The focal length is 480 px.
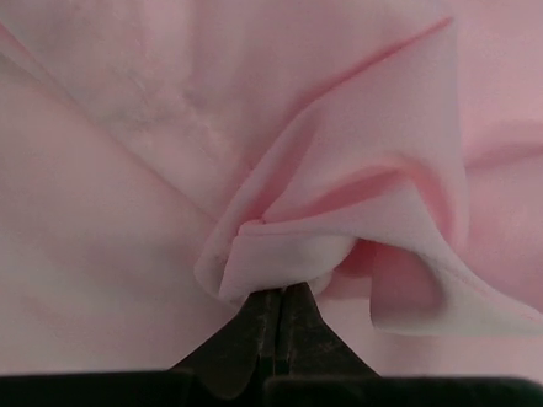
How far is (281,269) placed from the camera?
133 millimetres

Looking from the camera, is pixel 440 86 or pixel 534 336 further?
pixel 534 336

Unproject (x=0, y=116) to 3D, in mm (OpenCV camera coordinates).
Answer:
(-70, -23, 131)

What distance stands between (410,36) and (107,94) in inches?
3.36

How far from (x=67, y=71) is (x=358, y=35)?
0.079 m

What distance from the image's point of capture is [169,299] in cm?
14.6

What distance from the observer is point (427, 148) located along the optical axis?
0.454 feet

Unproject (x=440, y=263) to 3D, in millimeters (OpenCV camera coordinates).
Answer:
(51, 18, 143)

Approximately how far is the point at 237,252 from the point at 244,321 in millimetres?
32

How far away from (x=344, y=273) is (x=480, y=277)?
46 millimetres

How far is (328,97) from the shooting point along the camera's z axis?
0.139 metres

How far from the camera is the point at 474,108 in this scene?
0.471 ft

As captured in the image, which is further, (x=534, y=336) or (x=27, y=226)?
(x=534, y=336)

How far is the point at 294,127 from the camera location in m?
0.140

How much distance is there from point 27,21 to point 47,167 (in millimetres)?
37

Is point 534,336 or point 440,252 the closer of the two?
point 440,252

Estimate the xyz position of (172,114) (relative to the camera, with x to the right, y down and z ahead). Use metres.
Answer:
(-0.027, -0.024, 0.137)

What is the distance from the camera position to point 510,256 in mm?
155

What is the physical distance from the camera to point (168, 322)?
0.485ft

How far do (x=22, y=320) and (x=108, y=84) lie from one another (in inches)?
2.82

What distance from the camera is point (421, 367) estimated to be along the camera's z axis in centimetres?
16.7
